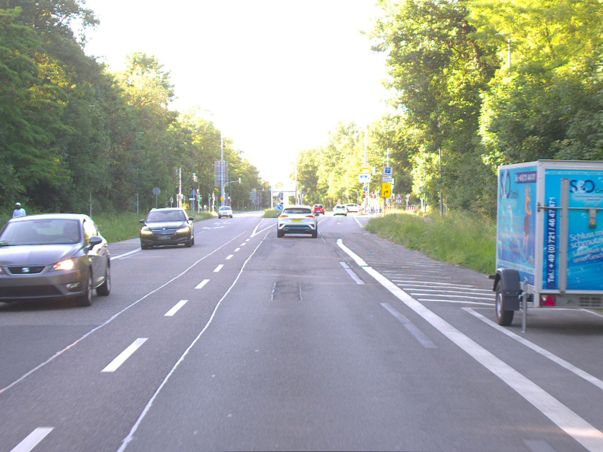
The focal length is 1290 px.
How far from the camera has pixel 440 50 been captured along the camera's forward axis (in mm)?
66068

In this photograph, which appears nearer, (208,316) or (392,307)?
(208,316)

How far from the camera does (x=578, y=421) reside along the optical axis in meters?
9.29

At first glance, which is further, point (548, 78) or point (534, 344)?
point (548, 78)

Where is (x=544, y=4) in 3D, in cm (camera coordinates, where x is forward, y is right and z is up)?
(4856, 913, 830)

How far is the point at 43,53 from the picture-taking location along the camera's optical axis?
77087 mm

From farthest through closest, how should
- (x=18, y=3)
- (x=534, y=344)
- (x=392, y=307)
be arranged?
(x=18, y=3)
(x=392, y=307)
(x=534, y=344)

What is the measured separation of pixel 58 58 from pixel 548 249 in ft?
216

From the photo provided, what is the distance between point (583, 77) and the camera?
4217cm

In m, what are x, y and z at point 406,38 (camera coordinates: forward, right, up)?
(67.25, 5.49, 9.72)

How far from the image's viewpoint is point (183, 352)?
43.5 ft

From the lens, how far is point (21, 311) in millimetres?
19062

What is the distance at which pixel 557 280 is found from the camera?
50.7 feet

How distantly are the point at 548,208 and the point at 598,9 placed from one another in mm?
28361

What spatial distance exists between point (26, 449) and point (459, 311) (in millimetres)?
11614

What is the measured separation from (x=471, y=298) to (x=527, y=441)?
13.2 metres

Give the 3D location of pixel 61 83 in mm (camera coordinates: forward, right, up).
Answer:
(72488, -13437, 7963)

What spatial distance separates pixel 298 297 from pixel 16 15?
52.7 metres

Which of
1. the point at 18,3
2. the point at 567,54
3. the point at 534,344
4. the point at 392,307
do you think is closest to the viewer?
the point at 534,344

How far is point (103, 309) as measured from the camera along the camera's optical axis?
18.9 meters

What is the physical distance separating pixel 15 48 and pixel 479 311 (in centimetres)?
5341

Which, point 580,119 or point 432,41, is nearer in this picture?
point 580,119

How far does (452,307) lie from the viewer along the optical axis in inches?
771
